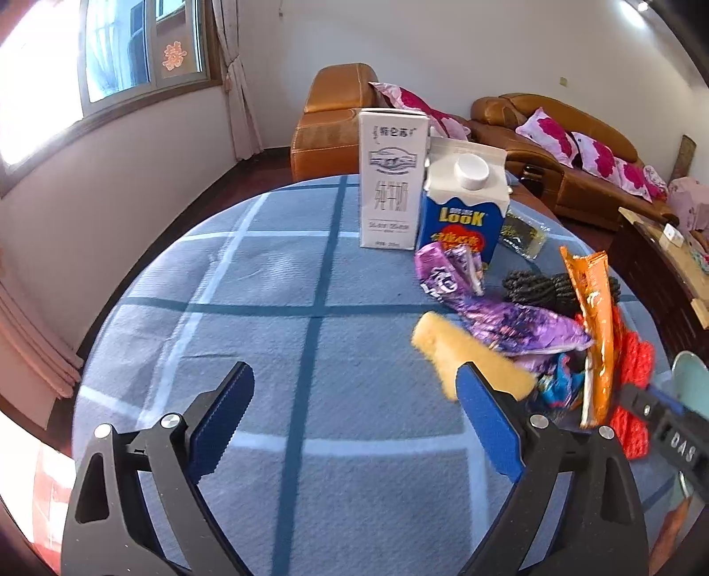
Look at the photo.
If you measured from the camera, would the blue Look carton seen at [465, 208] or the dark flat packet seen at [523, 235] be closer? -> That would be the blue Look carton.
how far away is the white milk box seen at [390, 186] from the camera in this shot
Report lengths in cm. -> I'd estimate 21.6 cm.
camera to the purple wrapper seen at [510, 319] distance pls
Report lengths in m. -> Approximately 0.163 m.
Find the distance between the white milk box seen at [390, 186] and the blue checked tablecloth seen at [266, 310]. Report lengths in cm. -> My estimate is 14.3 cm.
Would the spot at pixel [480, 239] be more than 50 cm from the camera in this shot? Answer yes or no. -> No.
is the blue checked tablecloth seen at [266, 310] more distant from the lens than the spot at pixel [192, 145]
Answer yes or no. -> No.
